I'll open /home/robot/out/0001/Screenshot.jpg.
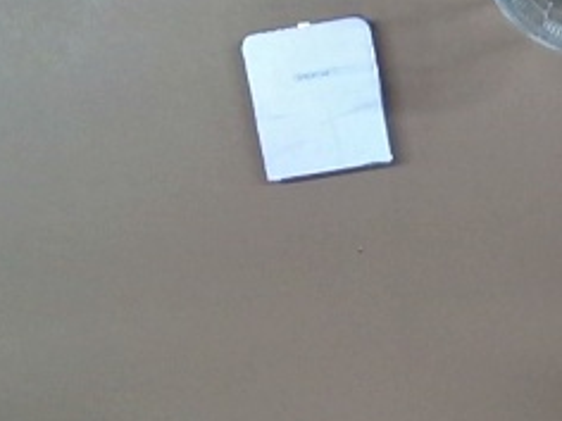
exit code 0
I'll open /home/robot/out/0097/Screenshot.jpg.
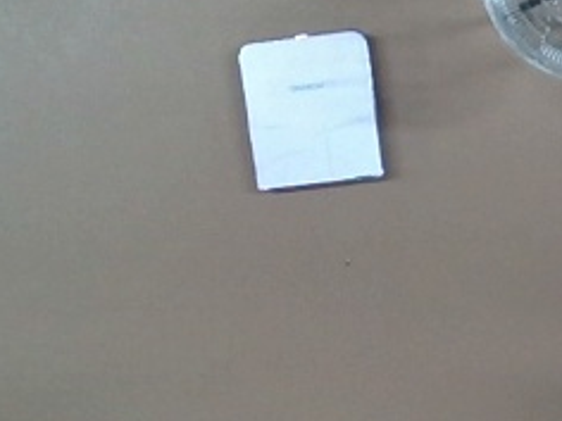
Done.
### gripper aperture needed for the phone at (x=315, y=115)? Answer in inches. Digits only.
3.0

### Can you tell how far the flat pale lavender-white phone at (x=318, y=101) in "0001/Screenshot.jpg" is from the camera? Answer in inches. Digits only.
21.0

